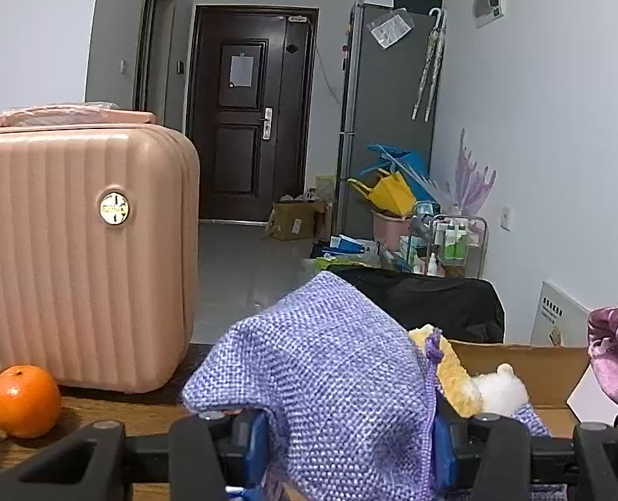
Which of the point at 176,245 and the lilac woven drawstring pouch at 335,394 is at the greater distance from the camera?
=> It would be the point at 176,245.
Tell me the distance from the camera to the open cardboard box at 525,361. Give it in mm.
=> 410 millimetres, roughly.
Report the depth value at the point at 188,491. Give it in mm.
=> Around 72 millimetres.
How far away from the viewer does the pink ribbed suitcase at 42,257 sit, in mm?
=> Its depth is about 363 millimetres.
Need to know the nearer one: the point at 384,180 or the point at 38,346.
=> The point at 38,346 is in front.
